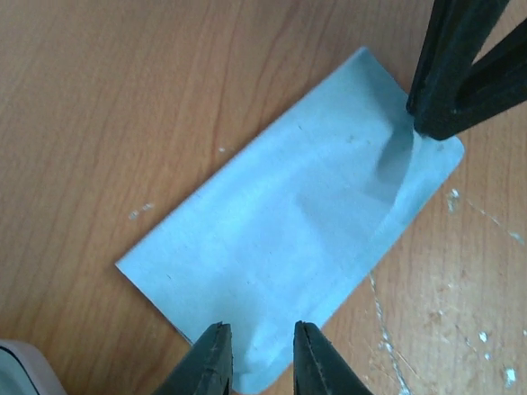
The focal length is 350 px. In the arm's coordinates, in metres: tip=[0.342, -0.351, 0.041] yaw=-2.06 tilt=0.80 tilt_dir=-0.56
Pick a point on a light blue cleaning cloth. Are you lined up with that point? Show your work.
Light blue cleaning cloth: at (273, 242)
Spot straight below the gripper: (257, 347)
Offset right in the picture ~ 0.006 m
Offset up in the picture ~ 0.038 m
Picture right, in the arm's axes = (cos(yaw), sin(yaw)) = (cos(-2.06), sin(-2.06)) = (-0.470, -0.883)
Picture up, in the arm's axes = (-sin(yaw), cos(yaw)) = (0.883, -0.470)
Move = offset right * picture right + offset up * picture up = 0.006 * (-0.470, -0.883) + 0.038 * (0.883, -0.470) = (0.031, -0.023) m
New position = tip + move = (0.342, -0.351) + (0.031, -0.023) = (0.373, -0.374) m
Length of the move = sqrt(0.031**2 + (-0.023)**2) = 0.039 m
Lined up (within 0.02 m)? 0.039 >= 0.02, so no
